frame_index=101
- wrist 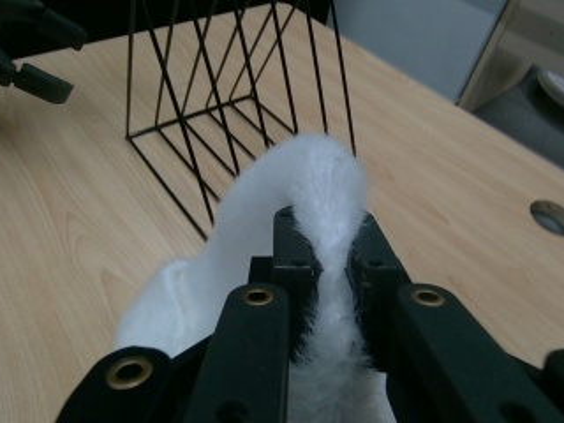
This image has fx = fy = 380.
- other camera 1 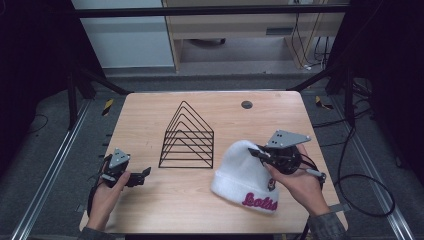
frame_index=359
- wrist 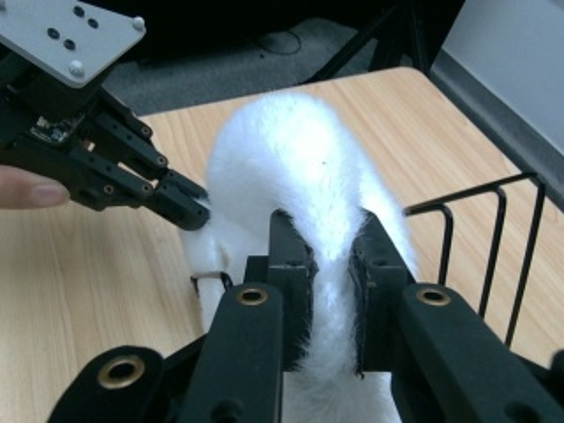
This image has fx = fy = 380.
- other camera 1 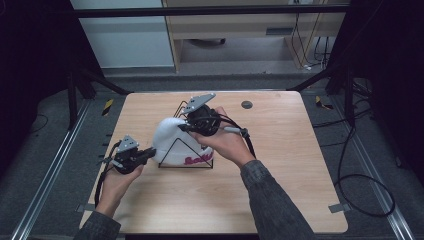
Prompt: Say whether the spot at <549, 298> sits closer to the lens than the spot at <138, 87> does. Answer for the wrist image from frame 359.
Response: yes

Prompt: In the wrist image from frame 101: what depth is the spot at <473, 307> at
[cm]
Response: 31.1 centimetres

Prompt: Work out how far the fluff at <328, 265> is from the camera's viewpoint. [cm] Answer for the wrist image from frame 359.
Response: 9.2 centimetres

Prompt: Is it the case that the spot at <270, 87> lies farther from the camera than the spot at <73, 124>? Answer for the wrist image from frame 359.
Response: yes

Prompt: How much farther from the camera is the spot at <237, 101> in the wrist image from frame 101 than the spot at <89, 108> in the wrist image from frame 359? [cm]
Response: 25.0 centimetres

